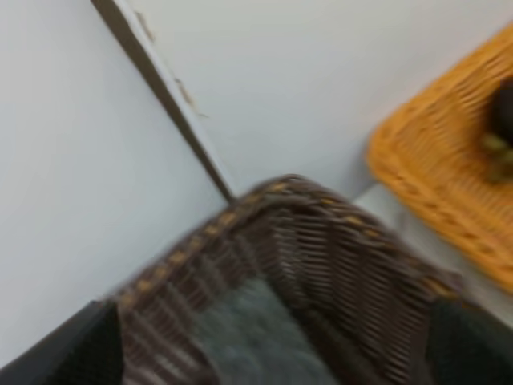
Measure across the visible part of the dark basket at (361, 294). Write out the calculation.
Real span ~ 16.4 cm
Opposite edges: (133, 280), (454, 280)
Span in the image = 454 - 133 = 321 px
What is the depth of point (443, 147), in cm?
36.6
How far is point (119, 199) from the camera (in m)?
0.29
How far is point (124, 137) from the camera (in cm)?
26.4
